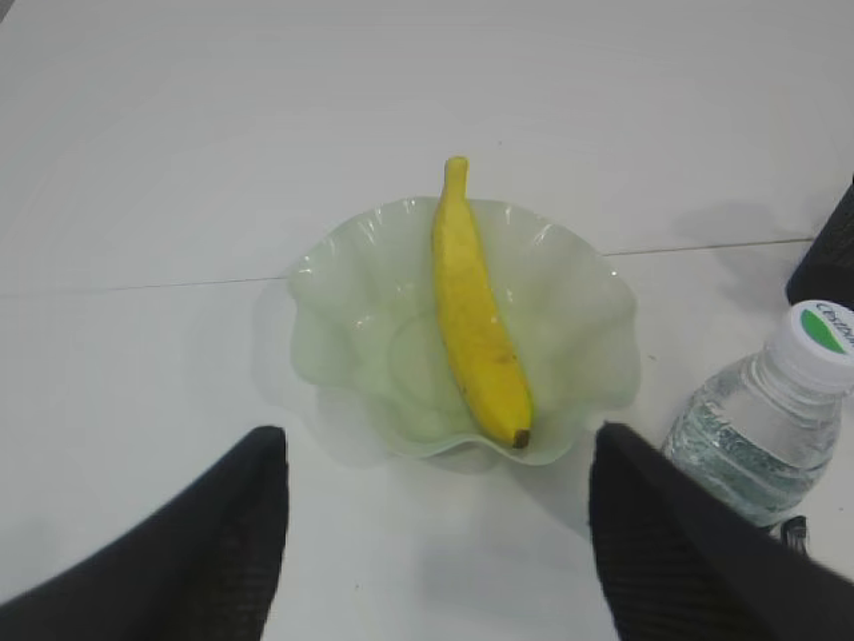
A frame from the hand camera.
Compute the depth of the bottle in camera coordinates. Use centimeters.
approximately 25.8 centimeters
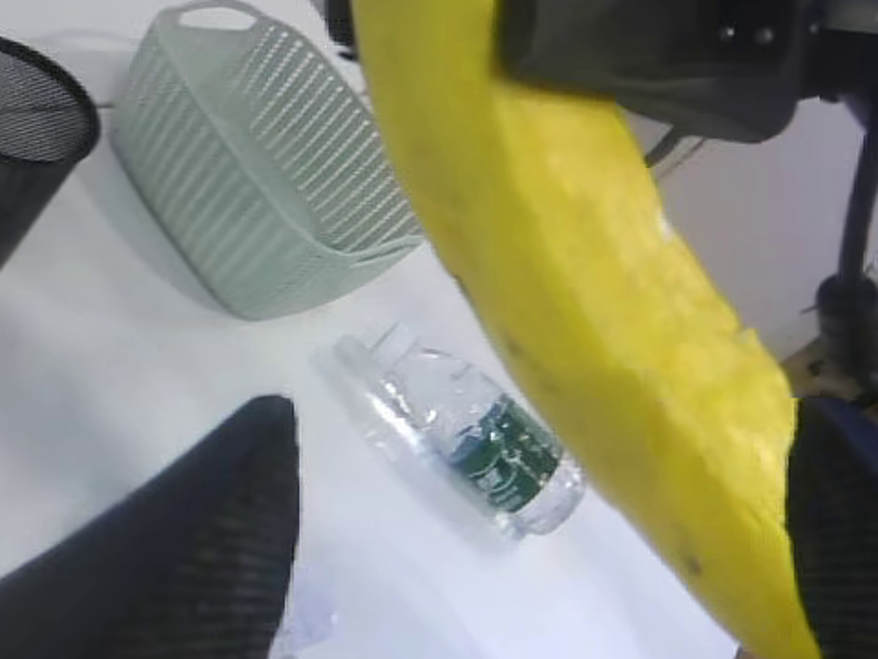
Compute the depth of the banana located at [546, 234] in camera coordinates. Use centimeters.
approximately 18.6 centimeters
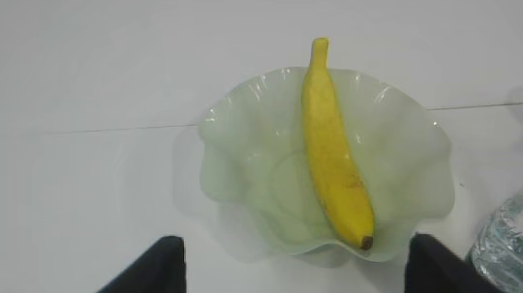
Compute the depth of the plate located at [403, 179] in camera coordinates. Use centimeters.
approximately 43.1 centimeters
